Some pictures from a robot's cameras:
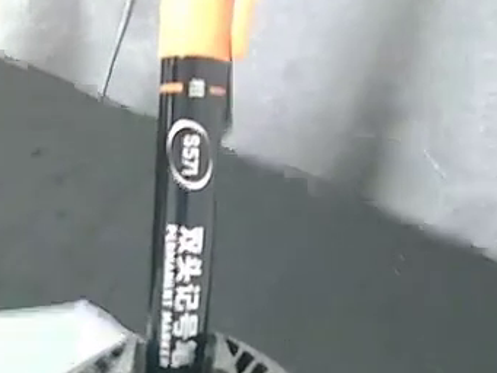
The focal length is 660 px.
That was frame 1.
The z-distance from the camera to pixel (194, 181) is five inches.
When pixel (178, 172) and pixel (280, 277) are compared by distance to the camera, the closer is pixel (178, 172).
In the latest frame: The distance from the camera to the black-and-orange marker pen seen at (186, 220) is five inches.
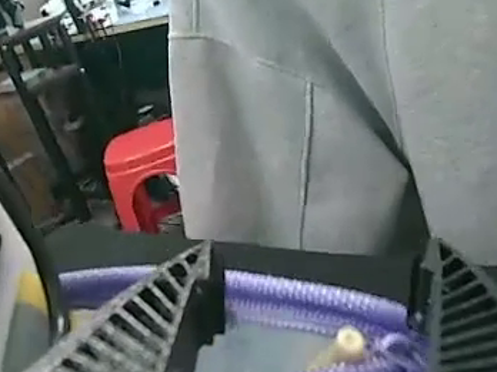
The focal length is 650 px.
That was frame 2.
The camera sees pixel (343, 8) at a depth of nineteen inches.
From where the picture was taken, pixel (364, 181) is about twenty-one inches away.
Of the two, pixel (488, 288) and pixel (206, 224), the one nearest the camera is pixel (488, 288).
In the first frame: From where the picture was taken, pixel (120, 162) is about twenty inches away.
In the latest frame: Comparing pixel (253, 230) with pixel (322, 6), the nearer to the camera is pixel (322, 6).
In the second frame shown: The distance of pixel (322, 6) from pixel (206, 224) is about eight inches.
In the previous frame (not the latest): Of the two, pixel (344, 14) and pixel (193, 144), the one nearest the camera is pixel (193, 144).
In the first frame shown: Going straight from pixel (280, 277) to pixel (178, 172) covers thirteen inches.
